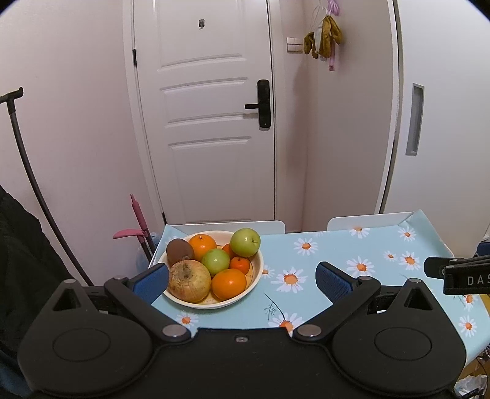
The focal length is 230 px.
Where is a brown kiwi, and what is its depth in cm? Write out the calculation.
Location: (180, 252)
Edges: (166, 255), (191, 246)
Size in the image = √((191 − 166)² + (255 − 246)²) = 27 px
Physical size ≈ 4.9 cm
Distance from the camera = focal length × physical size / size in the image = 230 × 4.9 / 27 = 41.7 cm
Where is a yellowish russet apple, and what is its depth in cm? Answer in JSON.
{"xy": [190, 281], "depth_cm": 33.9}
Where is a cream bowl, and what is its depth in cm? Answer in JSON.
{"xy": [256, 278], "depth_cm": 37.4}
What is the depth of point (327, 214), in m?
1.026
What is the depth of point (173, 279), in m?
0.344
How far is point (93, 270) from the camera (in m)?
0.791
